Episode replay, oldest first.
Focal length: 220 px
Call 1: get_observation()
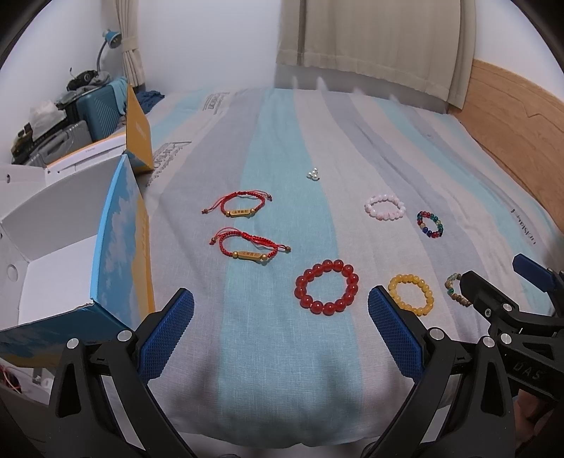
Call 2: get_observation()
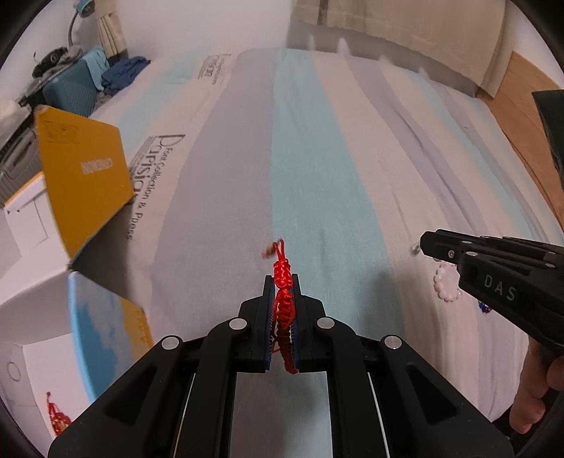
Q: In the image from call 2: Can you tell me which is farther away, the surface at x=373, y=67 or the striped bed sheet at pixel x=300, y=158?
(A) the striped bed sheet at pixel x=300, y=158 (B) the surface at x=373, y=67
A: (B)
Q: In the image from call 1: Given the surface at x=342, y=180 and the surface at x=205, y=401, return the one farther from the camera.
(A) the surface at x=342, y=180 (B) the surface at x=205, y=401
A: (A)
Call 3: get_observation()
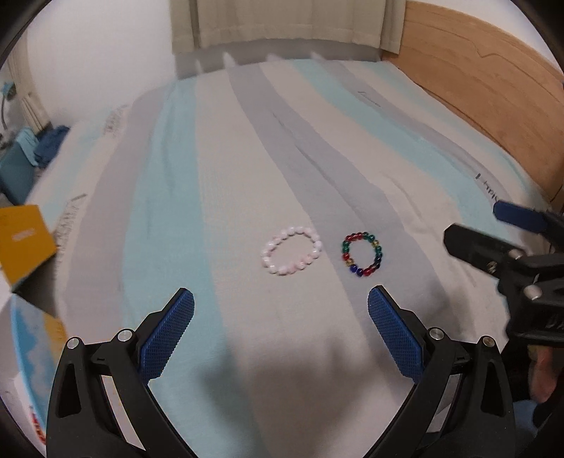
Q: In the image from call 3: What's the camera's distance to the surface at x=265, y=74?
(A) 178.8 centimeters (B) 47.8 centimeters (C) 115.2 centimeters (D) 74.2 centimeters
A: (D)
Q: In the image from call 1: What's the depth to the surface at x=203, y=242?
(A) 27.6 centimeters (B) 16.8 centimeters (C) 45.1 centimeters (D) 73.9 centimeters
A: (A)
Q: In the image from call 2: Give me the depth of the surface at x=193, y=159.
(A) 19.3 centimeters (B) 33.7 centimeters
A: (B)
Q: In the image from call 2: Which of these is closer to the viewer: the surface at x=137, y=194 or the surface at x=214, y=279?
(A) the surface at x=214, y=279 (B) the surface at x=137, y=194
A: (A)
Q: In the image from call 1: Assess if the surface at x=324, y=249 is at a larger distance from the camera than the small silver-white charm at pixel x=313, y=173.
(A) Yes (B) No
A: (B)
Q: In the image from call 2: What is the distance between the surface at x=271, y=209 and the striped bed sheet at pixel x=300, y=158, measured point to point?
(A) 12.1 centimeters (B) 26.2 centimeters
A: (A)
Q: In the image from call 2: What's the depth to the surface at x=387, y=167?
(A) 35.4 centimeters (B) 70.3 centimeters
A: (A)
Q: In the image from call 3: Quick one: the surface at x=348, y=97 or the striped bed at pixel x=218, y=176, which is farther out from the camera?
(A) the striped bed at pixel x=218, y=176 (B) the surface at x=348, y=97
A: (B)
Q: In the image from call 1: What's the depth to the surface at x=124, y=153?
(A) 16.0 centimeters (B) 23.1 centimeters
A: (B)
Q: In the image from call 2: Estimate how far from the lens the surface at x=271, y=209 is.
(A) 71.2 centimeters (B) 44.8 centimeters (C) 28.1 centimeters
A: (C)
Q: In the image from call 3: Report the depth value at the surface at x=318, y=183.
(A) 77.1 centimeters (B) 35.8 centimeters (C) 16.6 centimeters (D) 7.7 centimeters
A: (B)
